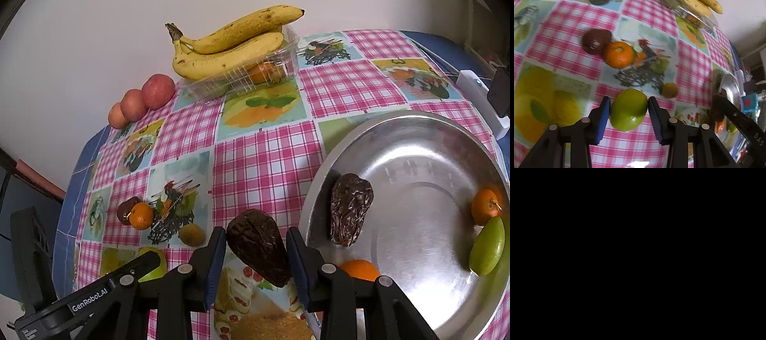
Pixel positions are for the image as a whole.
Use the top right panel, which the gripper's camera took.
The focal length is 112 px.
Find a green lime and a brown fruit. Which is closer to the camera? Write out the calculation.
Green lime: pixel (629, 112), depth ≈ 10.4 cm
Brown fruit: pixel (596, 43), depth ≈ 12.7 cm
Comparison: 10.4 < 12.7
Closer to the camera: green lime
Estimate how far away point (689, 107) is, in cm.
17.1
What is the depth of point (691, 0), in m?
0.19
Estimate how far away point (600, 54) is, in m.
0.15
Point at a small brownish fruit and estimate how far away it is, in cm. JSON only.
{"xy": [670, 90], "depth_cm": 15.0}
